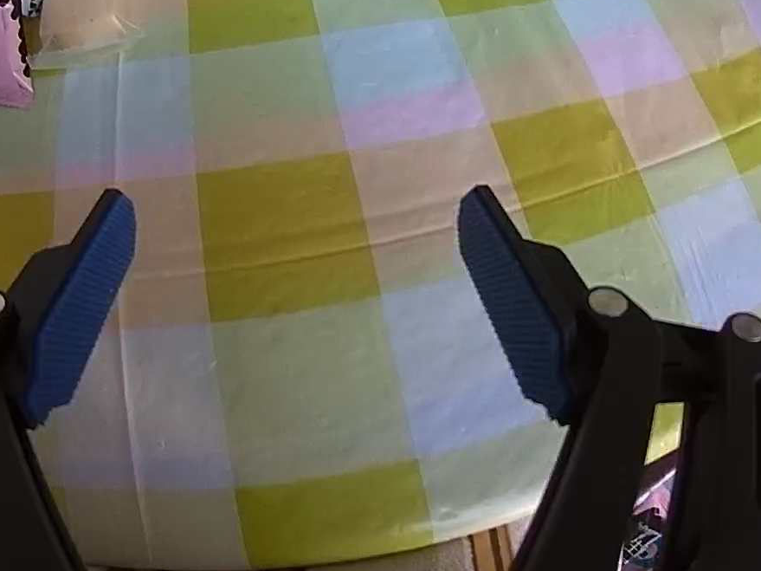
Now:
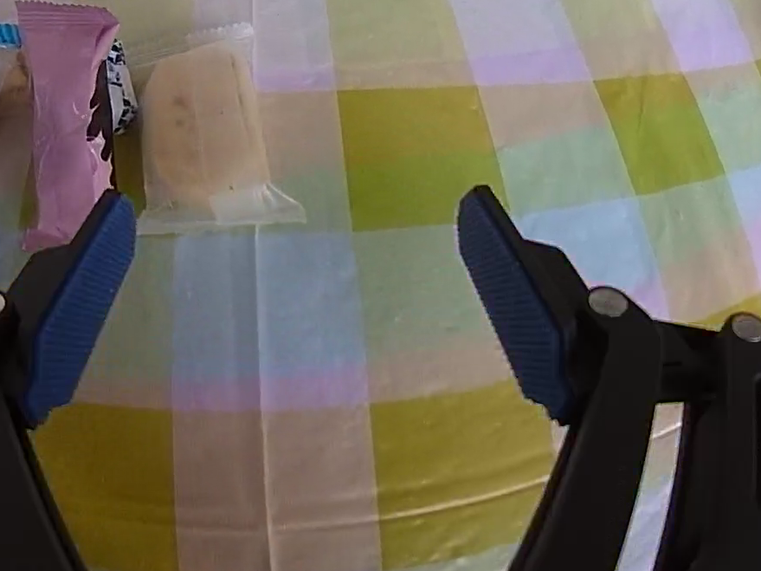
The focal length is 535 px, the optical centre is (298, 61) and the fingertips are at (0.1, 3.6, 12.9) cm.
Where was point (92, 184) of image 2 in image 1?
[5, 37]
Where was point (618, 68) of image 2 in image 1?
out of view
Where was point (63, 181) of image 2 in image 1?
out of view
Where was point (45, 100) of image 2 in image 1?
out of view
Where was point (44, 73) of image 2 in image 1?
out of view
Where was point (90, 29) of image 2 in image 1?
out of view
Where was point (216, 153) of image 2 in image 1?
[85, 3]
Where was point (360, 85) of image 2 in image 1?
out of view
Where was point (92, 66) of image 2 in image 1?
out of view
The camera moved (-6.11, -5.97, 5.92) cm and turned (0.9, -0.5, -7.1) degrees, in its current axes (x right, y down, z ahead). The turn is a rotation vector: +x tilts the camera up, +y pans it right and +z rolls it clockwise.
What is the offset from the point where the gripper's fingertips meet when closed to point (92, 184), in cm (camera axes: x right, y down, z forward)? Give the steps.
Same point in image 1: (5, 37)
Lens distortion: too large to triangulate
Estimated depth ≈ 14.6 cm
Right of the camera ≈ -6.0 cm
Down from the camera ≈ 3.6 cm
Offset = (right, down, depth) − fingertips = (-6.0, 3.6, 14.6) − (0.1, 3.6, 12.9) = (-6.1, 0.0, 1.7) cm
Would closing now pinch that exact spot? no
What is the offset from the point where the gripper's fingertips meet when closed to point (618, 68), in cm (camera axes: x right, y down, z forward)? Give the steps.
Same point in image 1: out of view, so can't triangulate
Estimated depth ≈ 20.9 cm
Right of the camera ≈ 14.4 cm
Down from the camera ≈ 0.3 cm
Offset = (right, down, depth) − fingertips = (14.4, 0.3, 20.9) − (0.1, 3.6, 12.9) = (14.3, -3.3, 8.0) cm
Would closing now pinch that exact spot? no
